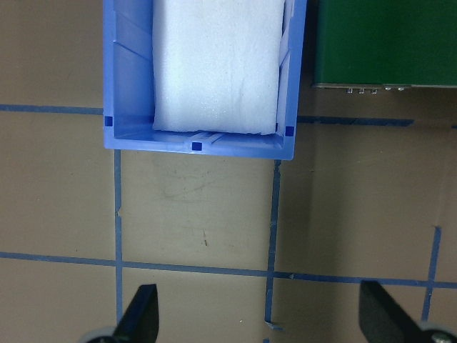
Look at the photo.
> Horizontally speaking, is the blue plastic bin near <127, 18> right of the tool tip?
no
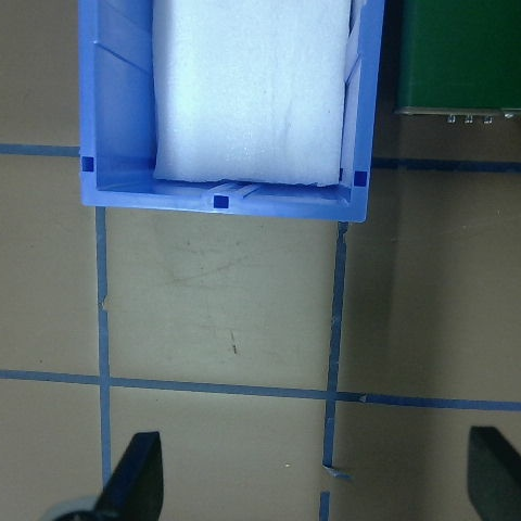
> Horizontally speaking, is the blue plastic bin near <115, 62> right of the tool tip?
no
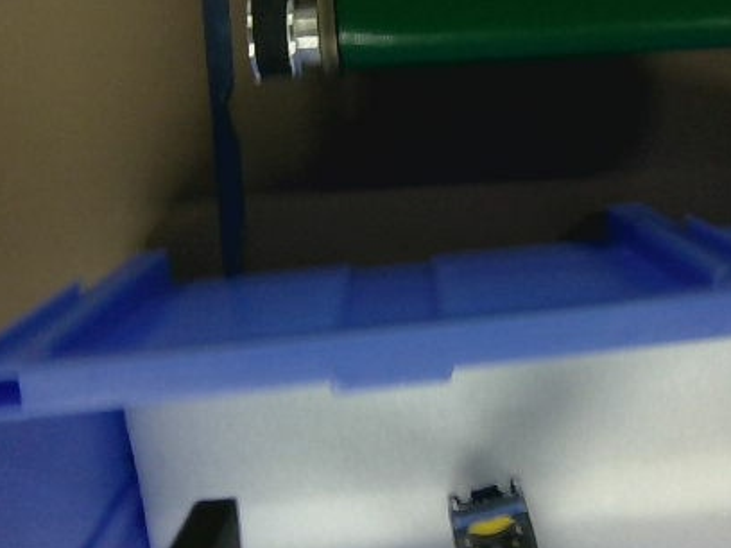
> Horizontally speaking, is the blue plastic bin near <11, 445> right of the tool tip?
no
